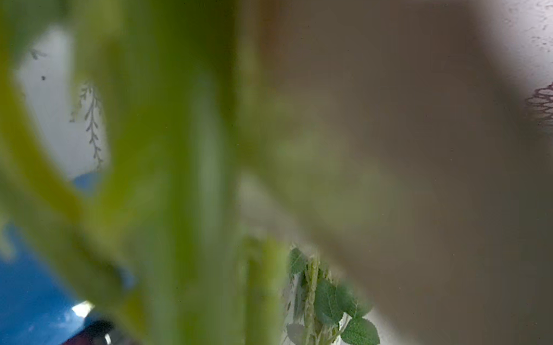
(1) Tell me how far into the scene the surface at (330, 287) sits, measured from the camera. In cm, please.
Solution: Approx. 35.7 cm.
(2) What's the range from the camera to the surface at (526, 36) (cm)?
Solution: Approx. 47.7 cm.
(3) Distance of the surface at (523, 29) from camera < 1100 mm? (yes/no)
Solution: Yes.
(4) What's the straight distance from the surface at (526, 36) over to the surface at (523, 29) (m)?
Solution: Approx. 0.014 m.
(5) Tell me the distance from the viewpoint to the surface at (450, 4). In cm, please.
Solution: Approx. 44.8 cm.
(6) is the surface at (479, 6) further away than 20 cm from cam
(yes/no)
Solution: Yes.
